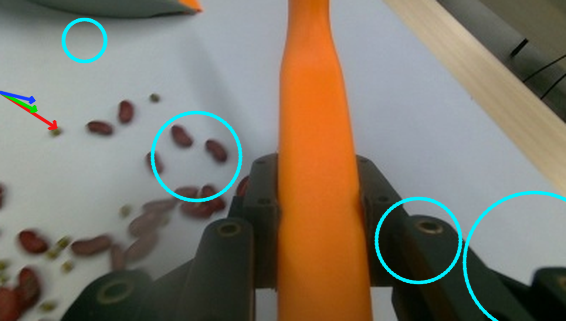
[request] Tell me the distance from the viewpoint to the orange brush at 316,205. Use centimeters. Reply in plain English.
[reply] 8.0 centimetres from the camera.
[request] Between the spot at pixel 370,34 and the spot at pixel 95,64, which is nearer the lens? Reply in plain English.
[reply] Pretty sure it's the spot at pixel 95,64.
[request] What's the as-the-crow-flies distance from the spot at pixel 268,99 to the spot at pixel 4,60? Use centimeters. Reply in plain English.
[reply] Roughly 16.4 centimetres.
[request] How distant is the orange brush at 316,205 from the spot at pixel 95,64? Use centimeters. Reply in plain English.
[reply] roughly 19.1 centimetres
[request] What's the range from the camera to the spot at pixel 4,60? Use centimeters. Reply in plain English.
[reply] 18.9 centimetres, roughly.
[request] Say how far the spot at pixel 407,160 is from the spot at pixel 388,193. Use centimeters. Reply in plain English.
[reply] 13.6 centimetres
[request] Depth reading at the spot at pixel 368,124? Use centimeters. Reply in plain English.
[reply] About 21.3 centimetres.
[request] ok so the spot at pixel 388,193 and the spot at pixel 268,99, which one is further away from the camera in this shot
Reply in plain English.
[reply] I'd go with the spot at pixel 268,99.
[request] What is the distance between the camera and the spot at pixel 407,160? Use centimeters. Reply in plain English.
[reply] Somewhere near 20.3 centimetres.
